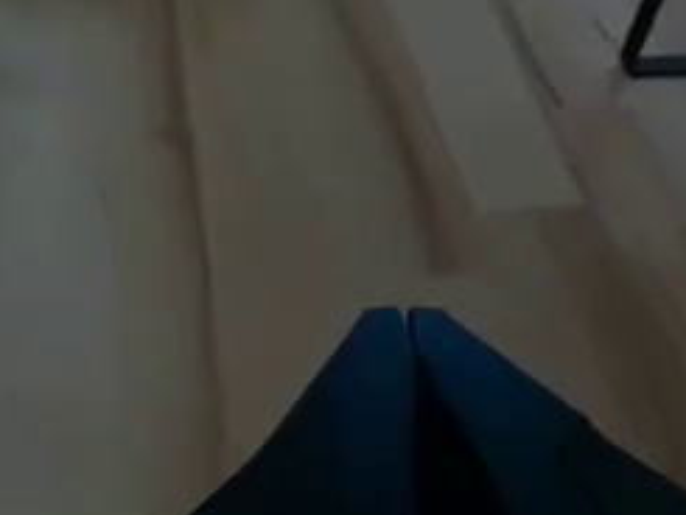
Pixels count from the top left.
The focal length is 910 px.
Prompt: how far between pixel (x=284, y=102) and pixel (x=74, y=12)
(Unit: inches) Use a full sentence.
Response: The distance from pixel (x=284, y=102) to pixel (x=74, y=12) is 3.9 in.

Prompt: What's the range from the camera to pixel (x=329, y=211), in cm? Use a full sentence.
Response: Looking through the camera, pixel (x=329, y=211) is about 30.7 cm away.

